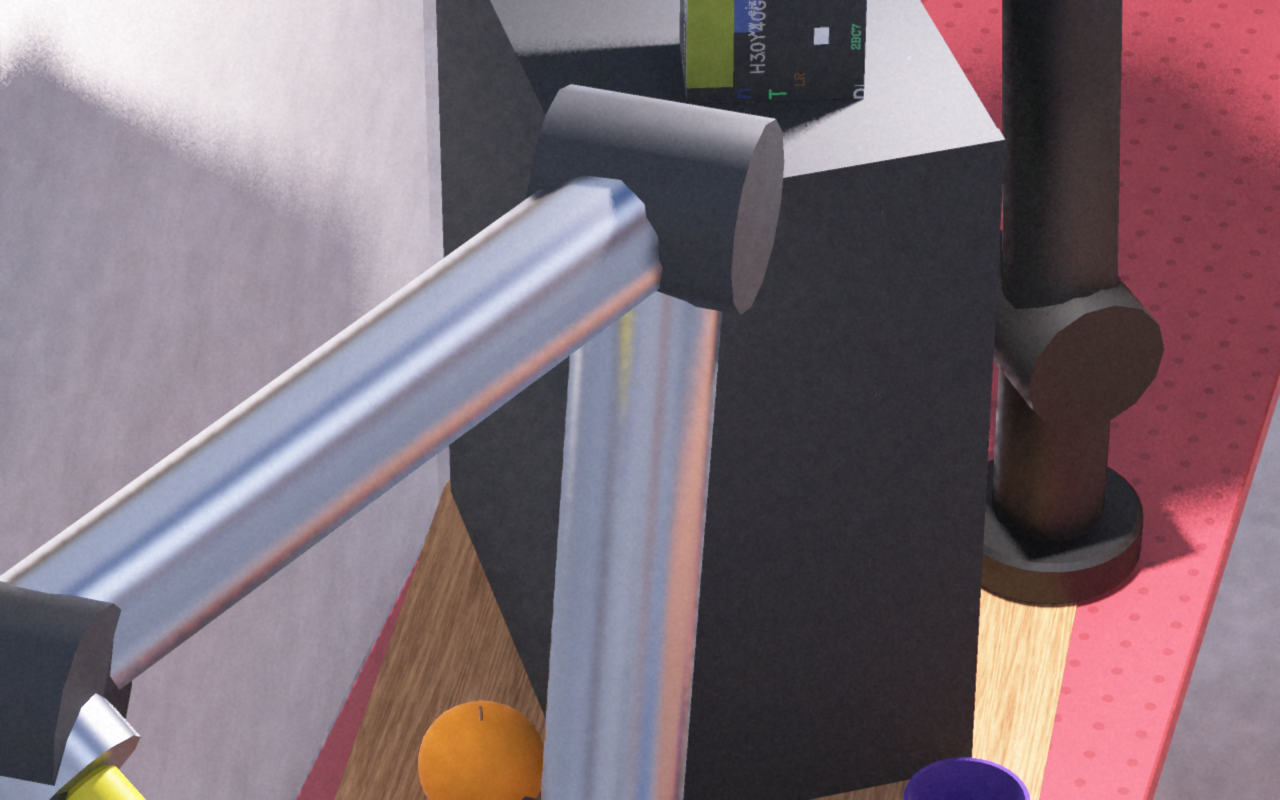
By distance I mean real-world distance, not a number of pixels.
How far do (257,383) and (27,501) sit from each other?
0.504m

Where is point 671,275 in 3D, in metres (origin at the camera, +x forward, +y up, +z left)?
(2.782, 0.067, -0.017)

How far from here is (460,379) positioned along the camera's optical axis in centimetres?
269.2

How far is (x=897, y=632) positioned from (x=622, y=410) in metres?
0.414

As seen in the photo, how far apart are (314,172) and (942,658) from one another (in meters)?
1.081

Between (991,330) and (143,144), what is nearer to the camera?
(991,330)

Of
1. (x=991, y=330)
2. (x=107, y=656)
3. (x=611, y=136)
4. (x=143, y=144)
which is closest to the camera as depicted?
(x=107, y=656)

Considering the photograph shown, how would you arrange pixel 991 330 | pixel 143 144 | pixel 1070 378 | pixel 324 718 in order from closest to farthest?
pixel 991 330
pixel 1070 378
pixel 143 144
pixel 324 718

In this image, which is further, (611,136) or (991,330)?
(991,330)

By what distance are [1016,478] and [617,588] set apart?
0.562m

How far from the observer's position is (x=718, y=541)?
3096 millimetres

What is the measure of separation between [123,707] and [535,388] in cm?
61.1

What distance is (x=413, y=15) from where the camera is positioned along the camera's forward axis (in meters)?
4.328

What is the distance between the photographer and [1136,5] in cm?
395.5

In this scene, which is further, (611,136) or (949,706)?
(949,706)

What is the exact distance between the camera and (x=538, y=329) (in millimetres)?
2723

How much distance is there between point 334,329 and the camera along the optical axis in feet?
13.985

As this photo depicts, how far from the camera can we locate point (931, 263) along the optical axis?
3012 millimetres

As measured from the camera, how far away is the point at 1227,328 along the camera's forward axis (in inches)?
143.13

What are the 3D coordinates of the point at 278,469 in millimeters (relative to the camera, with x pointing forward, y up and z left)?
(2629, -35, 184)

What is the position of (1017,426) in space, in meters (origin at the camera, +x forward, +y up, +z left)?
(3.348, -0.017, -0.245)

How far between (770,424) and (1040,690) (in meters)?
0.375

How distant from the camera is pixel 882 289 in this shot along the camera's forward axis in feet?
9.887
